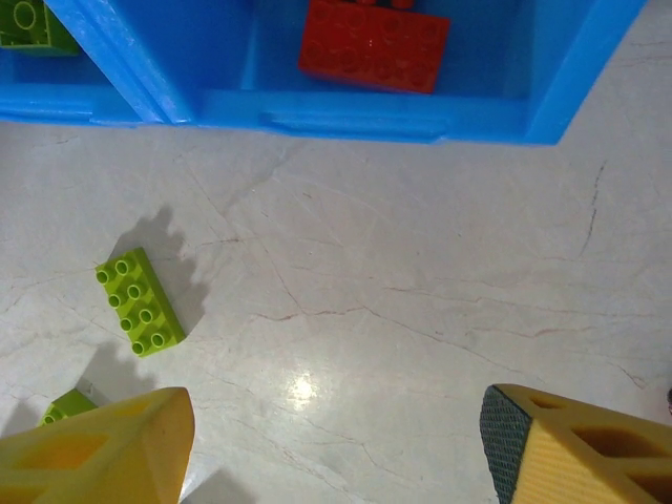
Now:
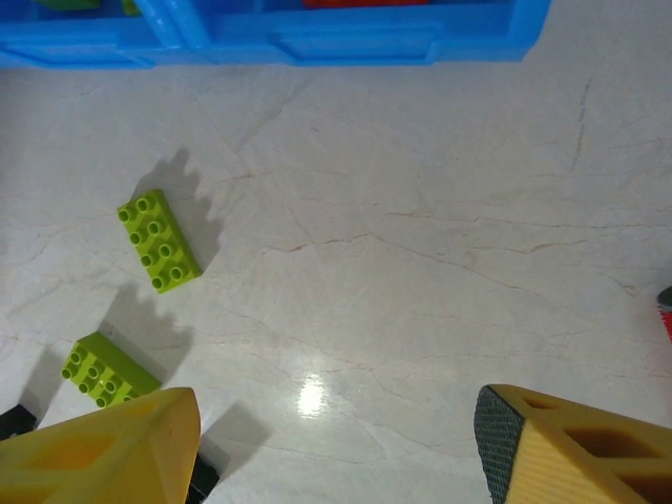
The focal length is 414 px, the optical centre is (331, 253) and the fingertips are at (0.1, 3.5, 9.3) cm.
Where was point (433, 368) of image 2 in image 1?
[427, 446]
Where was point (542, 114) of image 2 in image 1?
[552, 195]
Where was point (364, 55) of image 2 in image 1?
[365, 132]
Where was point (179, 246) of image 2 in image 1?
[161, 310]
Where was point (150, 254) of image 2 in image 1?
[130, 318]
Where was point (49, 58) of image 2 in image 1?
[23, 113]
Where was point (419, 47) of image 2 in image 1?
[425, 130]
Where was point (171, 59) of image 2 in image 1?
[153, 125]
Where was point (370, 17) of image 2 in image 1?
[373, 103]
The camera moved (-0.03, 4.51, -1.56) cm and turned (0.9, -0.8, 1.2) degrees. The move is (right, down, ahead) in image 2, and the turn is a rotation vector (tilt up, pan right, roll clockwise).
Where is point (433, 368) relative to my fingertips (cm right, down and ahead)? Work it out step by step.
In image 1: (427, 446)
Lens distortion: small
Without the rotation = (427, 446) rotated by (-0.9, 0.8, -1.2) degrees = (438, 453)
Disparity in y = 453 - 368 = 85 px
Pixels from centre = 453 - 253 = 200 px
Depth = (focal length · move down - pixels from centre · move ahead) / disparity = (414 · 4.51 - 200 · (-1.56)) / 85 = (1867.14 - (-312)) / 85 = 2179.14 / 85 = 25.6 cm
Right of the camera = (x - centre x) · depth / focal length = (433 - 331) · 25.6 / 414 = 6.3 cm
Down from the camera = (y - centre y) · depth / focal length = (368 - 253) · 25.6 / 414 = 7.1 cm
Offset = (right, down, depth) - fingertips = (6.3, 7.1, 25.6) - (0.1, 3.5, 9.3) = (6.2, 3.6, 16.3) cm
If I closed now, would that point be between the fingertips? no
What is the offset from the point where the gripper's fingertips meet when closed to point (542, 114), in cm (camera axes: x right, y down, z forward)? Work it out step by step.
In image 1: (552, 195)
Lens distortion: small
Without the rotation = (552, 195) rotated by (-0.9, 0.8, -1.2) degrees = (558, 197)
Disparity in y = 197 - 114 = 83 px
Pixels from centre = 197 - 253 = -56 px
Depth = (focal length · move down - pixels from centre · move ahead) / disparity = (414 · 4.51 - (-56) · (-1.56)) / 83 = (1867.14 - 87.36) / 83 = 1779.78 / 83 = 21.4 cm
Right of the camera = (x - centre x) · depth / focal length = (542 - 331) · 21.4 / 414 = 10.9 cm
Down from the camera = (y - centre y) · depth / focal length = (114 - 253) · 21.4 / 414 = -7.2 cm
Offset = (right, down, depth) - fingertips = (10.9, -7.2, 21.4) - (0.1, 3.5, 9.3) = (10.8, -10.7, 12.1) cm
If I closed now, would that point be between the fingertips? no
